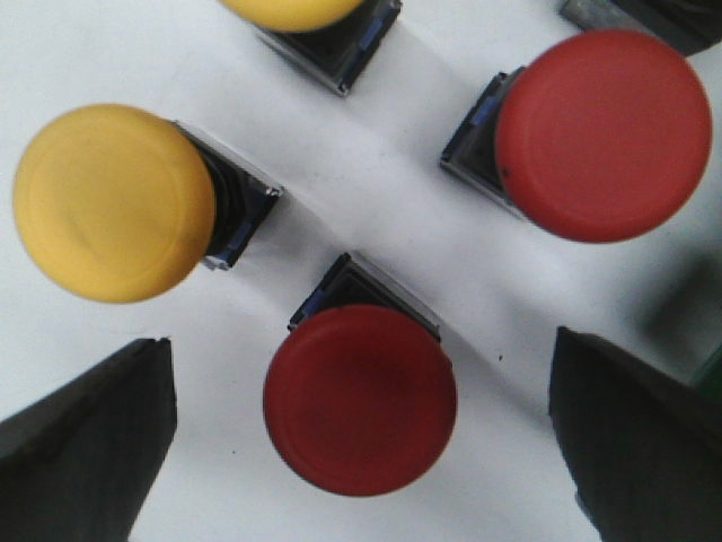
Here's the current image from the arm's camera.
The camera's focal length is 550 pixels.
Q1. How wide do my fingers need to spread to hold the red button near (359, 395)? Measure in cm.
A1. I'd put it at 3.8 cm.

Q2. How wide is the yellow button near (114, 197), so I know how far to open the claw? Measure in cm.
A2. Looks like 3.7 cm.

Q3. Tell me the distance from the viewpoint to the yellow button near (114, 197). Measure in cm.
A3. Around 10.3 cm.

